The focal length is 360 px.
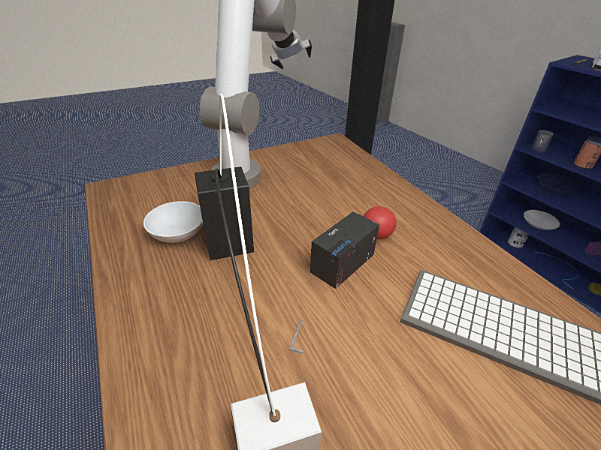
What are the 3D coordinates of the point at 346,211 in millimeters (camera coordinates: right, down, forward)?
(109, -33, 852)

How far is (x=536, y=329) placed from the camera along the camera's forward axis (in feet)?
1.889

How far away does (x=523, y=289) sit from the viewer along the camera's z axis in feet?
2.188

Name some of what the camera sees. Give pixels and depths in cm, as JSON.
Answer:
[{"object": "keyboard", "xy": [508, 334], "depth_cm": 56.8}, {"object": "bowl", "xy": [173, 221], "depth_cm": 79.6}, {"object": "box", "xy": [343, 249], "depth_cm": 62.5}]

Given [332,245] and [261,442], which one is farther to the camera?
[332,245]

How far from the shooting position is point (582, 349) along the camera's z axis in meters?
0.548

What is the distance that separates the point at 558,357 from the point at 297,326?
1.292 ft

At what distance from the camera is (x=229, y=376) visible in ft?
1.710

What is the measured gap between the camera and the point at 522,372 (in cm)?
53.2

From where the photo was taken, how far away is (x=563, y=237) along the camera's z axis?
192.8 centimetres

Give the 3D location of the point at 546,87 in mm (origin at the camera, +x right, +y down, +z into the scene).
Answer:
(1155, -647, 1697)

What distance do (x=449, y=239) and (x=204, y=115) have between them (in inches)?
23.84

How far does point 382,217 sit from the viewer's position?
0.731 metres

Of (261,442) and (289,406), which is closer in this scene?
(261,442)

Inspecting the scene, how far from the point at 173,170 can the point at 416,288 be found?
2.296 feet

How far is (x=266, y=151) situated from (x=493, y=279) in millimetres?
700

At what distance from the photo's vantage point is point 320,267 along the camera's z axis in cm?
65.8
